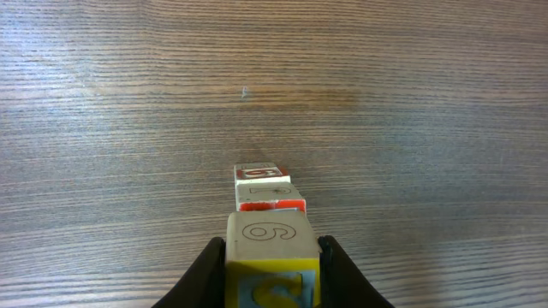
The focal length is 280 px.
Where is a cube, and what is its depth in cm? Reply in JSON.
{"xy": [272, 247], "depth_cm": 8.5}
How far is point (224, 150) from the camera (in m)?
0.202
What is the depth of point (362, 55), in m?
0.207
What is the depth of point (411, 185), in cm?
22.8
